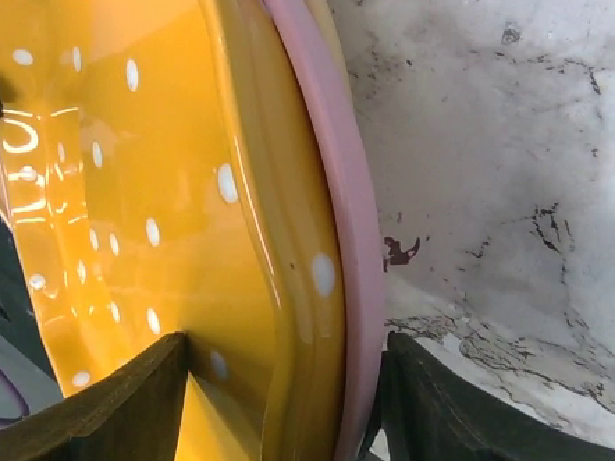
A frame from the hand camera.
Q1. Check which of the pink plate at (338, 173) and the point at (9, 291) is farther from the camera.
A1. the point at (9, 291)

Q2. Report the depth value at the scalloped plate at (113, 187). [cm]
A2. about 16.9 cm

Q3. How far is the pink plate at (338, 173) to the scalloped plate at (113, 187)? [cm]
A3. about 9.5 cm

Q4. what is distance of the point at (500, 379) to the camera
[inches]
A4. about 6.4 in

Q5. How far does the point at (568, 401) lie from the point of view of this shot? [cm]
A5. about 15.3 cm

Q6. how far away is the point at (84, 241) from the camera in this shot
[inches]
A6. about 7.9 in

